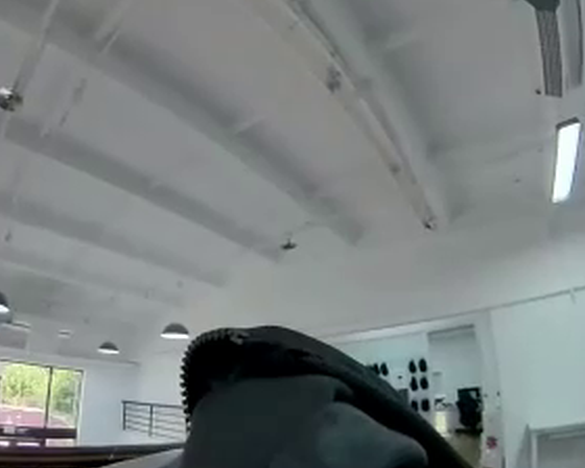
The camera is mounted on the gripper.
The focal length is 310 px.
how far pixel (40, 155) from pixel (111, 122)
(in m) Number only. 1.03
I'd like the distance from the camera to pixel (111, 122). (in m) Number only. 2.74
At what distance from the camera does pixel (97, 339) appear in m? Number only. 6.17
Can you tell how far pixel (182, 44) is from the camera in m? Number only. 2.21
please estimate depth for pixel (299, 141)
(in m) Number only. 3.32
